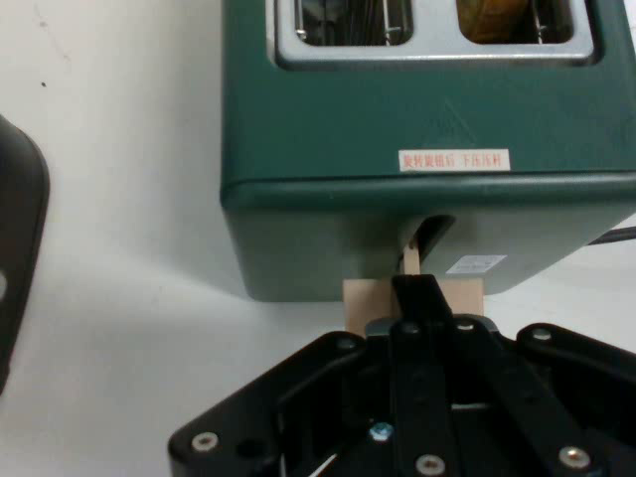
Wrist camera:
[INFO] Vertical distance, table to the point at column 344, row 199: 0.152 m.
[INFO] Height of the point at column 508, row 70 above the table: 0.159 m.
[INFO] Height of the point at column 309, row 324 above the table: 0.000 m.
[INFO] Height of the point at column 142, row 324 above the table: 0.000 m.
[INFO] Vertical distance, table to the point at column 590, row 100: 0.158 m.
